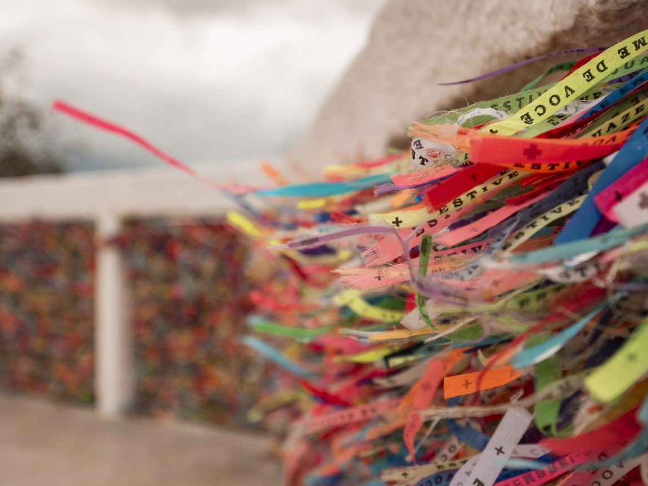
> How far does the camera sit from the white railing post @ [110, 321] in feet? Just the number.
10.2
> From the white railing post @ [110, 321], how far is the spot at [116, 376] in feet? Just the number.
0.8
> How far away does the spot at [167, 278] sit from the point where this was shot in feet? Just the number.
9.9
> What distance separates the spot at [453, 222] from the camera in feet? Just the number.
2.9
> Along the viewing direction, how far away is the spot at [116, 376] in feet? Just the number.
10.1
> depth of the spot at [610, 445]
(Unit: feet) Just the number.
2.6
